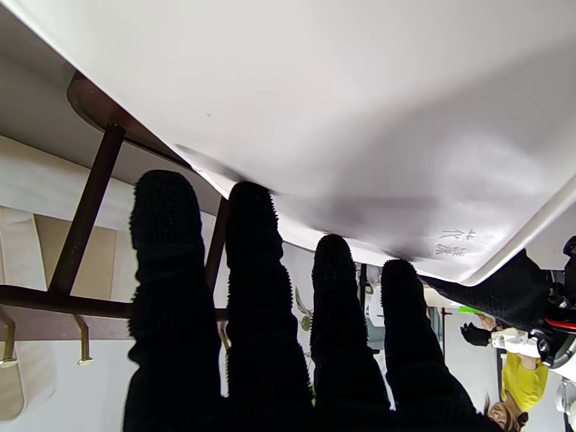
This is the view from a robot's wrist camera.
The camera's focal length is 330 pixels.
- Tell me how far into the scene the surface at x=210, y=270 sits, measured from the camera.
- 38.3 centimetres
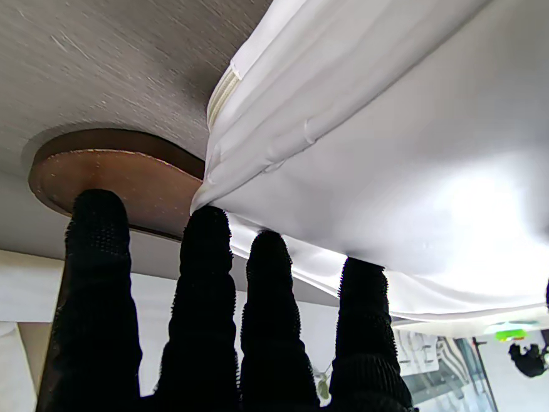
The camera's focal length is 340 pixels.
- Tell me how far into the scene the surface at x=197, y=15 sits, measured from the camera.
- 13.5 centimetres
